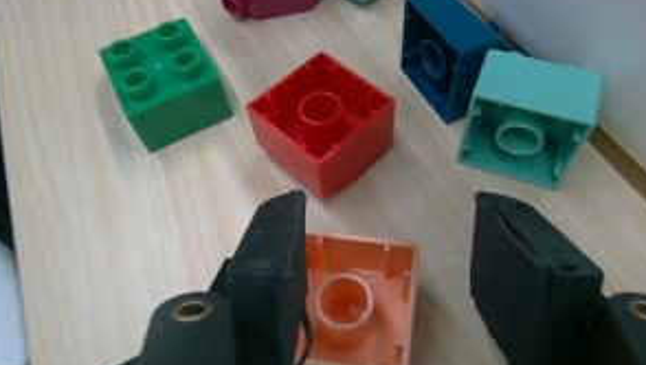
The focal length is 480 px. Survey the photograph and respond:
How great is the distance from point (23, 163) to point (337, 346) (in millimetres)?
126

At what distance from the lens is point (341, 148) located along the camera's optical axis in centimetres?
13.1

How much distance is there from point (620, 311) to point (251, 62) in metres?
0.15

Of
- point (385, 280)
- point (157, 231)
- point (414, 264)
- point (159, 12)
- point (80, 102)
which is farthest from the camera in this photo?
point (159, 12)

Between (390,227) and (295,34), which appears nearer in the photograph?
(390,227)

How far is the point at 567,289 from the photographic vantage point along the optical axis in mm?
66

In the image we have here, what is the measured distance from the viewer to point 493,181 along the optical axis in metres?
0.15

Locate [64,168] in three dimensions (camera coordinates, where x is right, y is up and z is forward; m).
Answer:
(-0.086, 0.005, 0.164)

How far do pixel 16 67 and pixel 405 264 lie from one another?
0.17 meters

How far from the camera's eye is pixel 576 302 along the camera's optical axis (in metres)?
0.07

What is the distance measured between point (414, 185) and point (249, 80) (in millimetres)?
75

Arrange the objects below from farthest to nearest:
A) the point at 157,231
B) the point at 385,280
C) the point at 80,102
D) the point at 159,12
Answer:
the point at 159,12, the point at 80,102, the point at 157,231, the point at 385,280

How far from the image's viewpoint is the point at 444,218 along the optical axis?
0.463 feet

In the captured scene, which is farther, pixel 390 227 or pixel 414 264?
pixel 390 227

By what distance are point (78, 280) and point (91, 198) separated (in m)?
0.03

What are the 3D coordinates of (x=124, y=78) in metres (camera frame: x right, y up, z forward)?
(-0.061, 0.032, 0.152)

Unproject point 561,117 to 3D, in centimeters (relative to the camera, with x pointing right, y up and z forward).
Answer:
(6.1, 1.7, 11.9)

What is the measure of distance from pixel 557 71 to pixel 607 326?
0.09 meters

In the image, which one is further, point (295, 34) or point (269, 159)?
point (295, 34)

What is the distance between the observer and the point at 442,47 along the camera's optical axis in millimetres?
148

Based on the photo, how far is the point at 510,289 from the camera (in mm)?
78

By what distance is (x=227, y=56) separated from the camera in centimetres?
18.8

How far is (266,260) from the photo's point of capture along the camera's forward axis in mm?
74
